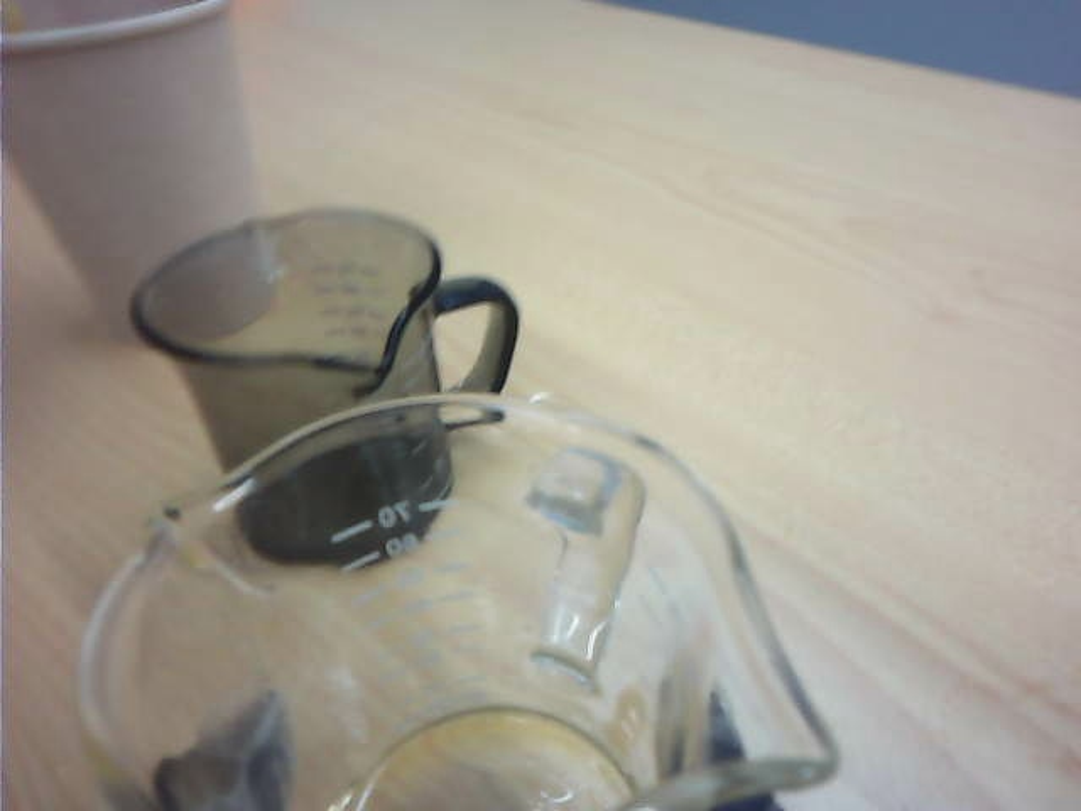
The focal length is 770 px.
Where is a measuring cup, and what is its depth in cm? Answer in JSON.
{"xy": [451, 671], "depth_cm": 15.0}
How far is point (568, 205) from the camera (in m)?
0.315
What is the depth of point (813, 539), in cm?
17.7
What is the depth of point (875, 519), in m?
0.181
